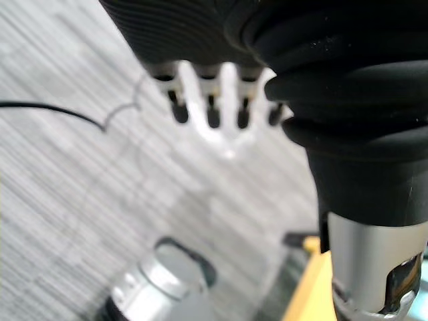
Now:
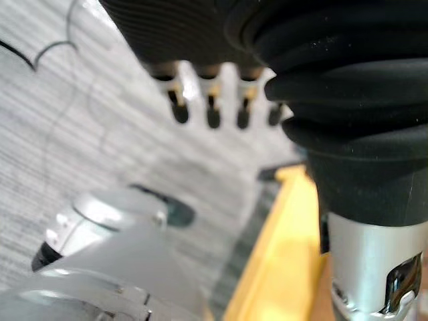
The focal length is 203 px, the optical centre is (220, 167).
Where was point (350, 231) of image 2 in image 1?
on the gripper
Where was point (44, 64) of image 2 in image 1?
[112, 123]
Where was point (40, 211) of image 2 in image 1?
[79, 254]
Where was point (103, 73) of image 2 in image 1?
[157, 134]
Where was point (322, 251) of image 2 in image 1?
on the gripper
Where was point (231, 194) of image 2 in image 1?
[255, 256]
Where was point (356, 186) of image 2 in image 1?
on the gripper
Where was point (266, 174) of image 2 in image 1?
[292, 239]
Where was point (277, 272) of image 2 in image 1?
out of view
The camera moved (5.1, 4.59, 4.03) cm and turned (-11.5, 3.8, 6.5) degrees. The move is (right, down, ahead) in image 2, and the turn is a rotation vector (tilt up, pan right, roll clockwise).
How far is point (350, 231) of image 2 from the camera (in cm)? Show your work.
Same point in image 1: it moves with the camera, so can't triangulate
Depth ~ 6.9 cm
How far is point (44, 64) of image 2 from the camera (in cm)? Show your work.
Same point in image 1: (112, 123)
Lens distortion: small
Without the rotation = (112, 123) rotated by (11.5, -3.8, -6.5) degrees = (79, 90)
Disparity in x = 79 - 44 = 35 px
Pixels from centre = 79 - 220 = -141 px
Depth = (focal length * move right - pixels from centre * move ahead) / disparity = (203 * 5.1 - (-141) * 4.03) / 35 = (1035.3 - (-568.23)) / 35 = 1603.53 / 35 = 45.8 cm
